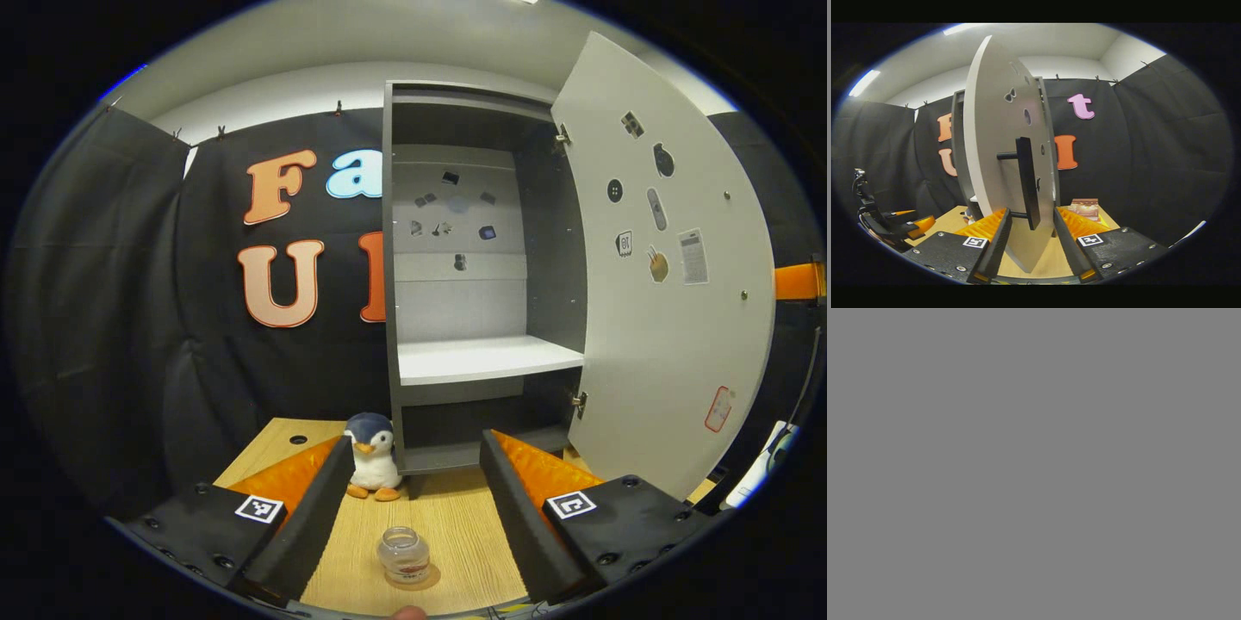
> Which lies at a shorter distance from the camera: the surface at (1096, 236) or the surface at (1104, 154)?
The nearer to the camera, of the surface at (1096, 236) and the surface at (1104, 154), is the surface at (1096, 236).
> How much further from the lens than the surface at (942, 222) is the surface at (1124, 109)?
Relative to the camera, the surface at (1124, 109) is deeper than the surface at (942, 222) by 20.9 cm.
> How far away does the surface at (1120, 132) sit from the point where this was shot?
The surface at (1120, 132) sits 89.5 cm from the camera.
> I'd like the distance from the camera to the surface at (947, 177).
The estimated depth of the surface at (947, 177) from the camera is 100.2 cm.
